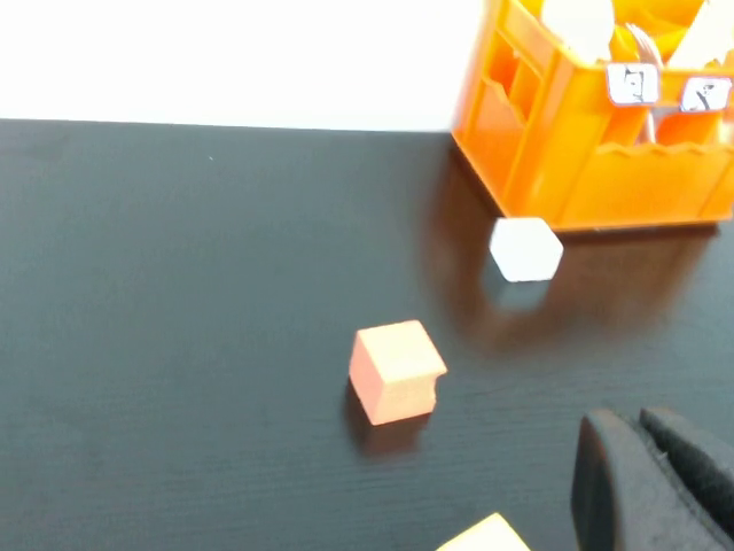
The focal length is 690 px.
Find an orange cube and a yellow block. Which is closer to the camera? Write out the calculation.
Orange cube: pixel (396, 366), depth ≈ 35.9 cm
Yellow block: pixel (493, 534), depth ≈ 29.7 cm
Compare the depths: 29.7 < 35.9
Closer to the camera: yellow block
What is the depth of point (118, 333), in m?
0.396
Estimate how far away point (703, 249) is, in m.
0.553
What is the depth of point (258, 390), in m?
0.380
